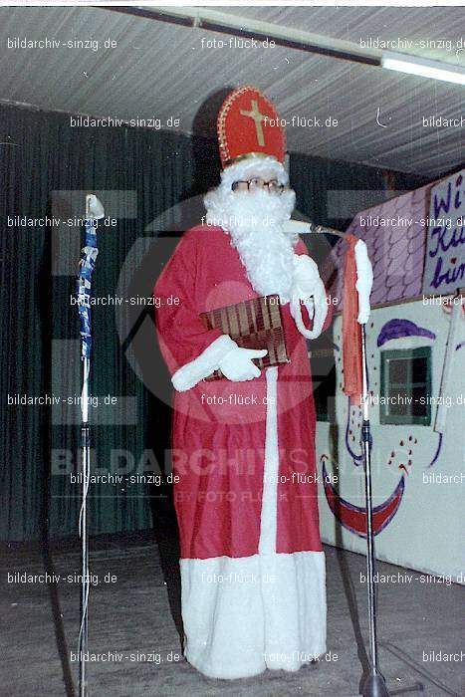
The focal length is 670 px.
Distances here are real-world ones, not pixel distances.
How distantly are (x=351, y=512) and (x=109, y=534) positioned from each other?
2036 millimetres

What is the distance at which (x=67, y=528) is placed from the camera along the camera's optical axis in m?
5.00

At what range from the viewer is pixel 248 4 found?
152 inches

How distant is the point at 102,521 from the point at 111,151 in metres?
2.91

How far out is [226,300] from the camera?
2.43m

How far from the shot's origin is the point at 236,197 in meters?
2.46

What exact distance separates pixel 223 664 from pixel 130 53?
12.6 ft

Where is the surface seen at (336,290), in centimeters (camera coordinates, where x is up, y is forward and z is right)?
(40, 465, 71)

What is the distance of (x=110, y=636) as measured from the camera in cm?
277

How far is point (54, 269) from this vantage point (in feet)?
16.7

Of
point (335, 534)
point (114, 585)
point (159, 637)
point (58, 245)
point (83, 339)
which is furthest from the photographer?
point (58, 245)

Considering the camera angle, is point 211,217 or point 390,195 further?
point 390,195

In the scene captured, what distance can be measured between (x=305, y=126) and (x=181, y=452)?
4.16 metres

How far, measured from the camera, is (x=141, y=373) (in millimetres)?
5398

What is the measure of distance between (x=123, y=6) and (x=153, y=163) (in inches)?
66.5

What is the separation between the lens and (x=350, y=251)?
2123 mm

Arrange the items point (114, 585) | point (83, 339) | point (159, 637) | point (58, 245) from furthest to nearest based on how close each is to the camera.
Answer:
point (58, 245), point (114, 585), point (159, 637), point (83, 339)

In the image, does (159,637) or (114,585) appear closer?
(159,637)

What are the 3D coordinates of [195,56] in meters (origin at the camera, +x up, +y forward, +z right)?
(1.99, 4.60, -0.25)

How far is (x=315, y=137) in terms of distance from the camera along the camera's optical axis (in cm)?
599

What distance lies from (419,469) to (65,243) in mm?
3081

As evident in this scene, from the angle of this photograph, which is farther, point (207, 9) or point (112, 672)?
point (207, 9)

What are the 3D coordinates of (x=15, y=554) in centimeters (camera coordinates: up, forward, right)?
(-138, 452, -145)
